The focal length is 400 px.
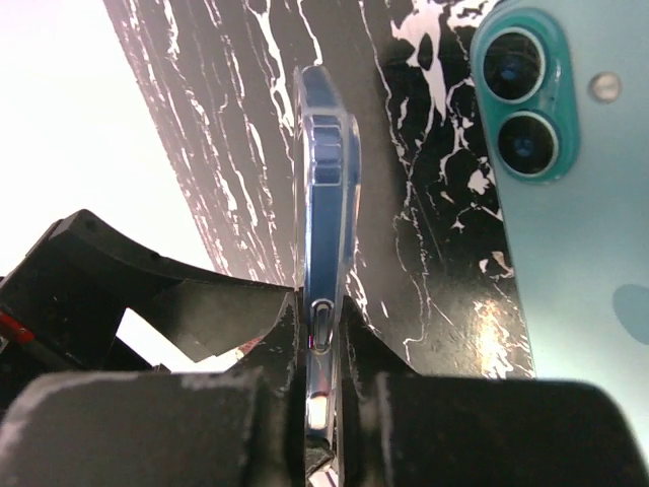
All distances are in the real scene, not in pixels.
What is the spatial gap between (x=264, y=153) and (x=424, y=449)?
0.798ft

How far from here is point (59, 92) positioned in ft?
1.632

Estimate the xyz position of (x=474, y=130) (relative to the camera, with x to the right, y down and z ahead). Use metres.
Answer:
(0.042, -0.034, 0.114)

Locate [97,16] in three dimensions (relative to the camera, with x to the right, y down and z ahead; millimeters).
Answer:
(-283, -284, 482)

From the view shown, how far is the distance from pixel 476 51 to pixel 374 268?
125 millimetres

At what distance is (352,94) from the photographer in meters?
0.153

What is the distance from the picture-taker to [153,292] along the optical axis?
0.188m

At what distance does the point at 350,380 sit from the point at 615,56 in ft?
0.251

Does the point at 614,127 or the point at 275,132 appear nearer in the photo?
the point at 614,127

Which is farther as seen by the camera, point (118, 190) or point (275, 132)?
point (118, 190)

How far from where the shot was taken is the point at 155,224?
0.631 meters

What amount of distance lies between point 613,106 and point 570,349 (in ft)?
0.225

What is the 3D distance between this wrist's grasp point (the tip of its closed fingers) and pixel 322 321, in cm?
4.0

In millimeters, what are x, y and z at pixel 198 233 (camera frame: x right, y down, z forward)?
(-212, -23, 645)

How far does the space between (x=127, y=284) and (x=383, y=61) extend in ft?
0.484

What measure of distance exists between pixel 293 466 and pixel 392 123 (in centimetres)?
11.3

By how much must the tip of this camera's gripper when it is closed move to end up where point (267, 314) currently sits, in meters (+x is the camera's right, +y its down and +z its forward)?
(-0.030, 0.015, 0.055)

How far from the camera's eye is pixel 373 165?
6.41 inches

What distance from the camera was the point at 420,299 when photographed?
0.180m

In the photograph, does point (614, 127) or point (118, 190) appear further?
point (118, 190)

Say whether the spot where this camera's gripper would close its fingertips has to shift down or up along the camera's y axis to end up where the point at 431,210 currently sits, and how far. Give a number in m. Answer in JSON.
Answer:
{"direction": "up", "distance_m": 0.033}

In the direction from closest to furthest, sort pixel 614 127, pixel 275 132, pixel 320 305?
pixel 614 127 < pixel 320 305 < pixel 275 132

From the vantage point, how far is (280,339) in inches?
3.80

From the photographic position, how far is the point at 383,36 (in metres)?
0.127

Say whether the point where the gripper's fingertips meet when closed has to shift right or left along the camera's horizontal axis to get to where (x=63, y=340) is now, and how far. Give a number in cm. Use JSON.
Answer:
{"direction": "left", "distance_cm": 10.2}

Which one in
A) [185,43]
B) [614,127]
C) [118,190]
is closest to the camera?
[614,127]

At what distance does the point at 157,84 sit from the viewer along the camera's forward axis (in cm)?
41.8
